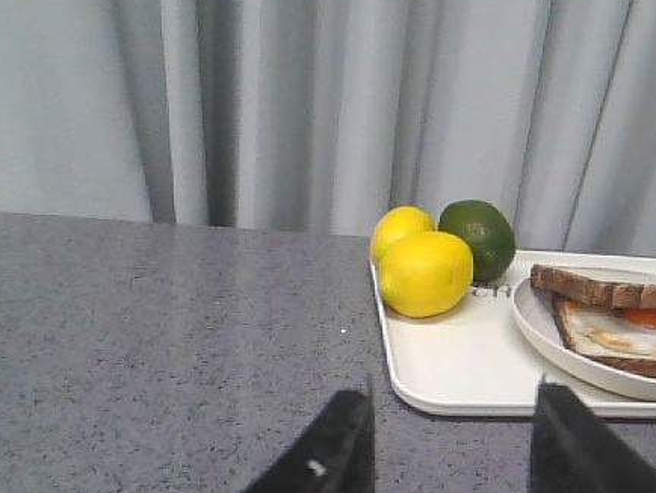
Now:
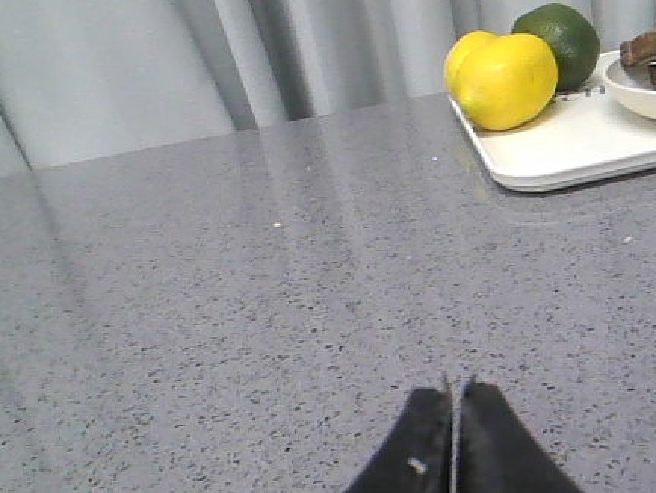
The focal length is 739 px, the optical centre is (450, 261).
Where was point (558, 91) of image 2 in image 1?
[470, 285]
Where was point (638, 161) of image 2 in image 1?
[523, 409]
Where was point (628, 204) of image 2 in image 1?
[504, 458]
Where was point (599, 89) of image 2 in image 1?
[505, 290]
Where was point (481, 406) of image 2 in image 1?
on the gripper
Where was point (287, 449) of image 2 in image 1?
out of view
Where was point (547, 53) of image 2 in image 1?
[468, 257]
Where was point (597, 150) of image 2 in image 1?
[490, 375]
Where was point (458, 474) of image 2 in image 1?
on the gripper
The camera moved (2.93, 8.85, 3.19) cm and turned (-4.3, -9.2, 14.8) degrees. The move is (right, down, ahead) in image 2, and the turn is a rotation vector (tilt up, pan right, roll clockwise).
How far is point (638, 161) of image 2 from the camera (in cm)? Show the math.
Match in image 1: (523, 409)
Lens distortion: small
With the camera's turn undone = (523, 409) rotated by (4.3, 9.2, -14.8) degrees = (673, 317)
Disparity in y = 317 - 161 = 156 px
Pixels from centre = 317 - 261 = 56 px
Depth = (focal length * move down - pixels from centre * move ahead) / disparity = (739 * 8.85 - 56 * 3.19) / 156 = (6540.15 - 178.64) / 156 = 6361.51 / 156 = 40.8 cm
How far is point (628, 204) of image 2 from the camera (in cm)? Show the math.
Match in image 1: (504, 458)
Lens distortion: small
With the camera's turn undone = (504, 458) rotated by (4.3, 9.2, -14.8) degrees = (665, 369)
Disparity in y = 369 - 204 = 165 px
Pixels from centre = 369 - 261 = 108 px
Depth = (focal length * move down - pixels from centre * move ahead) / disparity = (739 * 8.85 - 108 * 3.19) / 165 = (6540.15 - 344.52) / 165 = 6195.63 / 165 = 37.5 cm
